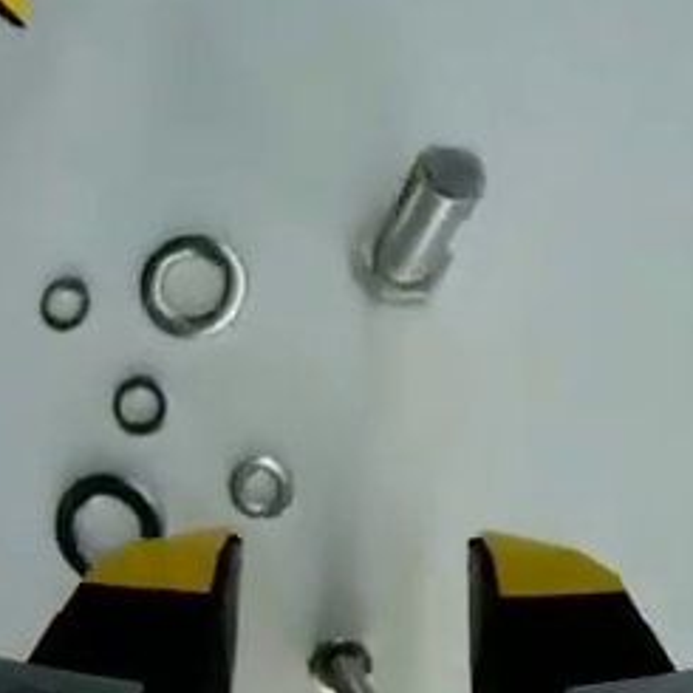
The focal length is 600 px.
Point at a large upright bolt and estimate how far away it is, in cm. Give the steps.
Position in the image: (417, 216)
Edges: (391, 206), (454, 237)
Apparent size = √((454 - 391)² + (237 - 206)²) = 70 px
Actual size ≈ 2.0 cm
Depth = focal length · actual size / apparent size = 600 · 2.0 / 70 = 17.1 cm
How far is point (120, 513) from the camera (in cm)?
16.9
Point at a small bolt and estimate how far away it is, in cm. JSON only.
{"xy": [349, 688], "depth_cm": 12.9}
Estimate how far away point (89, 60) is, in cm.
22.3
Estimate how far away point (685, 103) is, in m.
0.258
